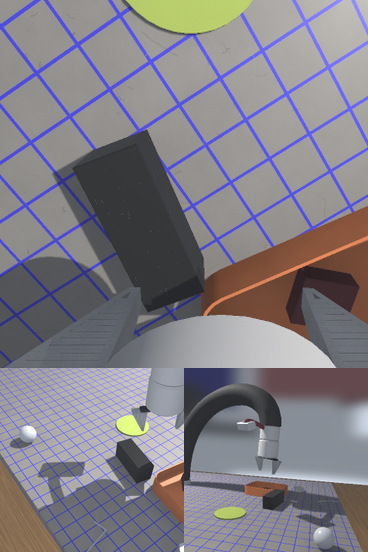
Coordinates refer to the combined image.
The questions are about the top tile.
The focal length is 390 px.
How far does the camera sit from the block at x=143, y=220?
22.6 centimetres

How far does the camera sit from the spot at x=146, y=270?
23.6 centimetres

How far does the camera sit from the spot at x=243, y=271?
26.6 centimetres

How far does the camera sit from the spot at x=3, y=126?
25.9 centimetres

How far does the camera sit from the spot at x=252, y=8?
23.0 centimetres

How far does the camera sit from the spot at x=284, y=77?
24.1 centimetres

